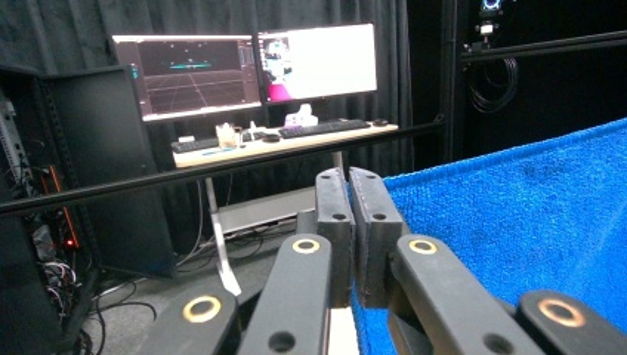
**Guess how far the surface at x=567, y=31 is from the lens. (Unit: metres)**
1.100 m

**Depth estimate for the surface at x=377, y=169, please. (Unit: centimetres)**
258.9 cm

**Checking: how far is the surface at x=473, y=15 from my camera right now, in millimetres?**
1322 mm

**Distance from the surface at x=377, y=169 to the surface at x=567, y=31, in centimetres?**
159.3 cm

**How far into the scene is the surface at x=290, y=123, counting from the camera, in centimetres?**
161.8 cm

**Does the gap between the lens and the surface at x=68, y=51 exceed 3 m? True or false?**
False

